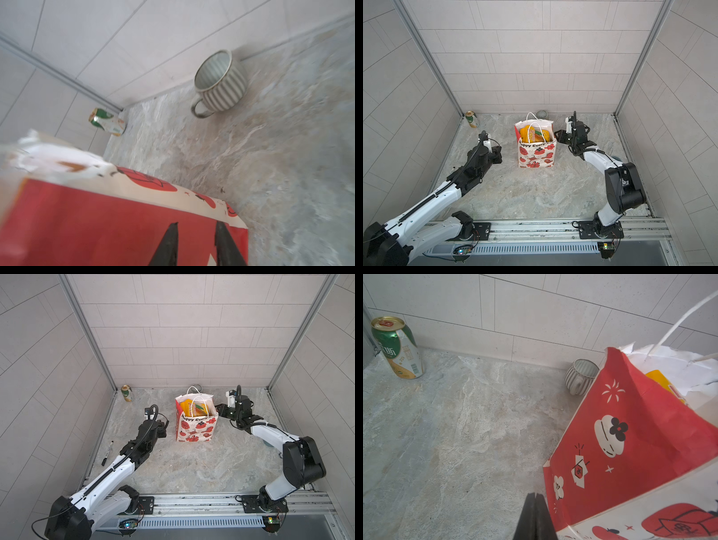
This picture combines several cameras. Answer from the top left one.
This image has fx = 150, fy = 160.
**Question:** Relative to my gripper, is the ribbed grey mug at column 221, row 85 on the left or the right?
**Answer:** right

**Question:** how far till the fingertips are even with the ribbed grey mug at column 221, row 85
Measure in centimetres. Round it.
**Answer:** 22

